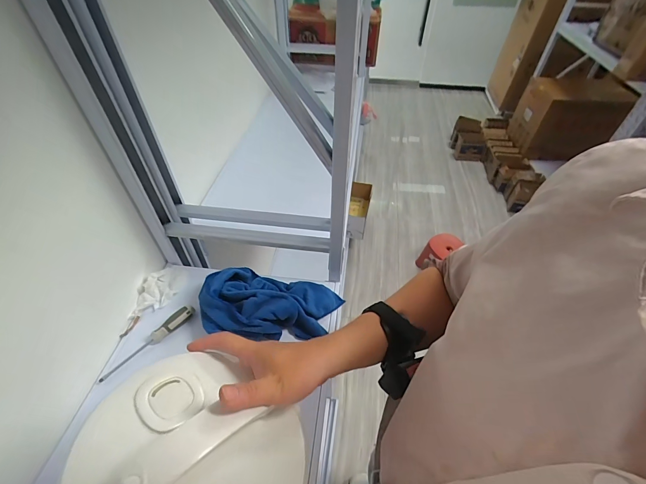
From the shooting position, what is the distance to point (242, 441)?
0.30m

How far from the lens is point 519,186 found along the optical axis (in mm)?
2314

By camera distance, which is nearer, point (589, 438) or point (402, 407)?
point (589, 438)

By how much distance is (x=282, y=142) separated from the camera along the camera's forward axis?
3.048 feet

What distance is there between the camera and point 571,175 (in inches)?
9.85

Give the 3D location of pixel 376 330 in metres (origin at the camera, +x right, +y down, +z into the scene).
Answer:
(0.064, 0.105, 0.377)

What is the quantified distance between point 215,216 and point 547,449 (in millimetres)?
679

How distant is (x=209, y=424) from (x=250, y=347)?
85 mm

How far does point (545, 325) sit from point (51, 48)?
2.067ft

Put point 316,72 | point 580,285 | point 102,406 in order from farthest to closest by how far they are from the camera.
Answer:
1. point 316,72
2. point 102,406
3. point 580,285

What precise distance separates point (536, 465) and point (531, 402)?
3.3 cm

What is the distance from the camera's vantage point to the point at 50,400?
0.53 m

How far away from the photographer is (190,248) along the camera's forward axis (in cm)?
80.0

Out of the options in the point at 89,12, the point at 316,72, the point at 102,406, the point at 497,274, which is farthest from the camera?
the point at 316,72

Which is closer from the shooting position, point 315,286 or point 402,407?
point 402,407

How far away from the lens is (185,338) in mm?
622

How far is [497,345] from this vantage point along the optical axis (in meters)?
0.23

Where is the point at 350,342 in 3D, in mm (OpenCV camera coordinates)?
(31, 115, 360)

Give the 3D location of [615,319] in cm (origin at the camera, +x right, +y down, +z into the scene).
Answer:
(16.9, 4.5, 18.3)

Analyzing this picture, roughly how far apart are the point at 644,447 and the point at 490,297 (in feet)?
0.41

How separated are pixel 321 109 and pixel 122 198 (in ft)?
1.32

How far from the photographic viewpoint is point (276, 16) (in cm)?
147.3

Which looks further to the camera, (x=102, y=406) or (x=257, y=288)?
(x=257, y=288)
